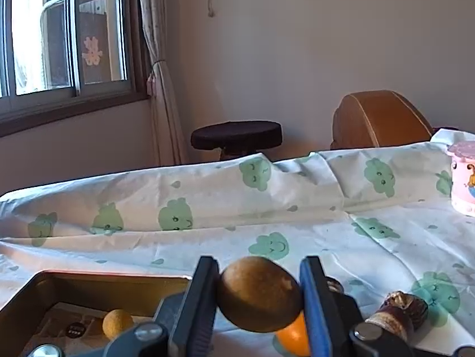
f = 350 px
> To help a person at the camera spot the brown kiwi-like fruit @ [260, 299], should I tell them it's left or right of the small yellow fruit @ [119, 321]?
Right
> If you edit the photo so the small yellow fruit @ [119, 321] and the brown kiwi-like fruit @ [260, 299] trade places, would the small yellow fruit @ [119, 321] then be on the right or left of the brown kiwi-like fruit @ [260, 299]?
Right
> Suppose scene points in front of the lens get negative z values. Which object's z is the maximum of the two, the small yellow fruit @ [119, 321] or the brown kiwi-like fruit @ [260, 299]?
The brown kiwi-like fruit
